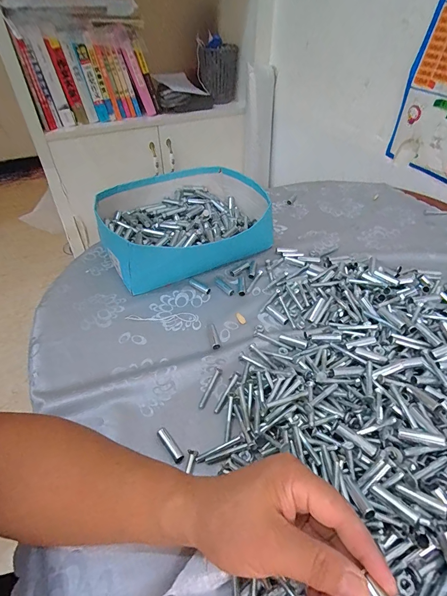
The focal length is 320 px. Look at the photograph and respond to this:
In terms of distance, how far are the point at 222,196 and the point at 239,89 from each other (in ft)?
2.671

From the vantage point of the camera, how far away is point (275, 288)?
1.740 feet

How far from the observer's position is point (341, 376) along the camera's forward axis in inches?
15.10

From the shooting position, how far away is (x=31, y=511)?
25.8 cm

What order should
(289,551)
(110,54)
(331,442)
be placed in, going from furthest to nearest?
(110,54) → (331,442) → (289,551)

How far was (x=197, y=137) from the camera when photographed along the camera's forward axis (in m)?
1.230

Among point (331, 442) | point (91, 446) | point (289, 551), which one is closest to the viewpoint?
point (289, 551)

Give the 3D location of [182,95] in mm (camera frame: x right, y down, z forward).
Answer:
(-149, -736, 1176)

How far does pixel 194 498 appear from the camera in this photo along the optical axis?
234 mm

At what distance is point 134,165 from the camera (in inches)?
47.94

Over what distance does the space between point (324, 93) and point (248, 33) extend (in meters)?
0.364

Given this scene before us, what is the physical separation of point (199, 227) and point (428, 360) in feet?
1.291

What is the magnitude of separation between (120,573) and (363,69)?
1107mm

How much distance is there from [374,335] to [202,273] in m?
0.289

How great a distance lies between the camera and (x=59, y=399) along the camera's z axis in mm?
384

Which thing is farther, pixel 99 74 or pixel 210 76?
pixel 210 76

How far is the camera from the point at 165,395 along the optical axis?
15.49 inches

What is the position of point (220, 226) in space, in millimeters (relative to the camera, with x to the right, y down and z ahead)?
(-6, -129, 589)

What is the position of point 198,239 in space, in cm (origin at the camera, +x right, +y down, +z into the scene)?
(-4.2, -9.9, 54.7)

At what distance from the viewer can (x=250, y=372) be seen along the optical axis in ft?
1.331

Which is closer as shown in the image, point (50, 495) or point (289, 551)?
point (289, 551)

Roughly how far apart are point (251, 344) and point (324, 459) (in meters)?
0.170
